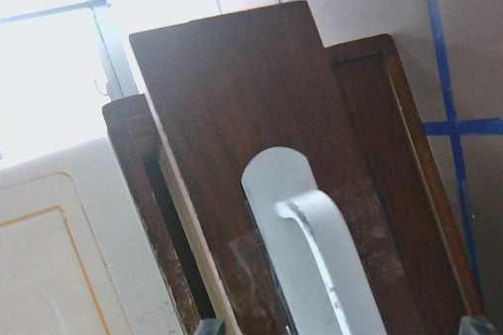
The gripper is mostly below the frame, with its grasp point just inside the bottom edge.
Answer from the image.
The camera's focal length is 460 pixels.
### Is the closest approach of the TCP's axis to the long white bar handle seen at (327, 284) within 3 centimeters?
yes

